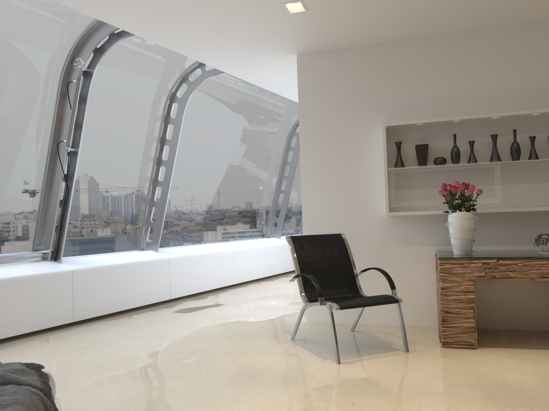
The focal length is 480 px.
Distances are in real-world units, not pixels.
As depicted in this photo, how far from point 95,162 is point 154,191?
1.08 m

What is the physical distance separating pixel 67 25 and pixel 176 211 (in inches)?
125

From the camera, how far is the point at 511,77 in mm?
4532

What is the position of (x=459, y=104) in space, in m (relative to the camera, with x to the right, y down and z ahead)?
(1.81, -1.00, 4.67)

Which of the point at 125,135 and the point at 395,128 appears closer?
the point at 395,128

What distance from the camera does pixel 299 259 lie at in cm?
436

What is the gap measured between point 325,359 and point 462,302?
4.06ft

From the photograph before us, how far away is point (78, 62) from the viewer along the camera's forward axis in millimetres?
5073

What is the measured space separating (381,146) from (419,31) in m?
1.17

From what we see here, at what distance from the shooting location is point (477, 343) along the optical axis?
4046 mm

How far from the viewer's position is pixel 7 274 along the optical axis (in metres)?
4.70

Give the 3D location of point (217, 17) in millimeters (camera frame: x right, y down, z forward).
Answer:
(-496, -1647, 4167)

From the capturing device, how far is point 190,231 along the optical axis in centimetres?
768

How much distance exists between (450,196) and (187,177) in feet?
13.5

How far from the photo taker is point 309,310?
5.07m

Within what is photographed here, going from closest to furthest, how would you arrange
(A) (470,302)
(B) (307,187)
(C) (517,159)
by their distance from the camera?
(A) (470,302), (C) (517,159), (B) (307,187)

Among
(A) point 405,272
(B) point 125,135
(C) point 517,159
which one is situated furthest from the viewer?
(B) point 125,135

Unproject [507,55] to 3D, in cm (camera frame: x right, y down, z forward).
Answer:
(223, -144, 454)

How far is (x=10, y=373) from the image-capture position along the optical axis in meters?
2.05

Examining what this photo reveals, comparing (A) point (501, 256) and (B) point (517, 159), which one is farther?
(B) point (517, 159)

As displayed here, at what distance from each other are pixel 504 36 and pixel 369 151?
1652mm

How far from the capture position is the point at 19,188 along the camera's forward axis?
5070 millimetres
